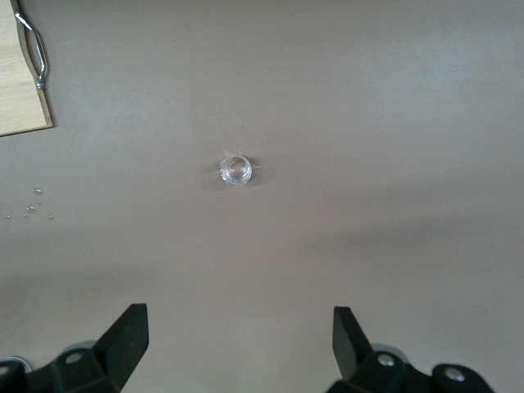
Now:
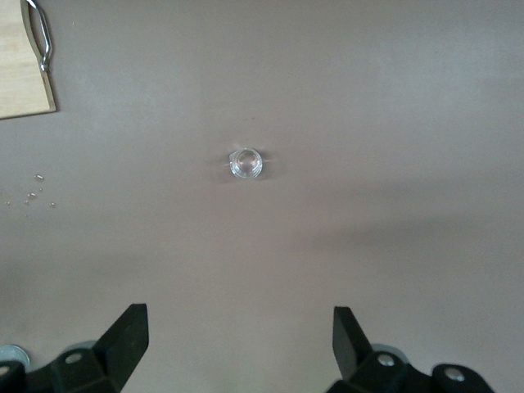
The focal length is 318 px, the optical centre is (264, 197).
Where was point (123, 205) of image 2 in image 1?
[119, 214]
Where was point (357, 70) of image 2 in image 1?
[340, 76]
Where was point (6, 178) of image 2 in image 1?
[6, 193]
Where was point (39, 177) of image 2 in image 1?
[38, 190]
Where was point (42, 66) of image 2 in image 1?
[39, 84]
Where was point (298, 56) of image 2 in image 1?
[283, 65]
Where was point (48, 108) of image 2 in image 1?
[45, 124]
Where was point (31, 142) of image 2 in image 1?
[29, 157]
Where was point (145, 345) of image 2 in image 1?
on the gripper
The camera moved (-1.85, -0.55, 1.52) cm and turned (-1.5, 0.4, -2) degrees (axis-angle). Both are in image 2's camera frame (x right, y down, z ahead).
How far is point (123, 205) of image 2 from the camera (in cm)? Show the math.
Same point in image 1: (119, 214)
Lens distortion: small
Without the rotation = (119, 214) rotated by (1.5, -0.4, 2) degrees = (116, 201)
Parallax in x = 116 - 123 = -7 px, too small to triangulate
Depth by eye ~ 55.1 cm
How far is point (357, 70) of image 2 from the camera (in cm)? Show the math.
Same point in image 1: (340, 76)
Lens distortion: small
Without the rotation = (340, 76) rotated by (1.5, -0.4, 2) degrees = (343, 69)
Parallax in x = 343 - 357 = -14 px
Pixels from centre = 343 - 264 = 79 px
Depth = (focal length * move right - pixels from centre * move ahead) / parallax = (318 * (-1.85) - 79 * 1.52) / (-14) = (-588.3 - 120.08) / (-14) = -708.38 / (-14) = 50.6 cm
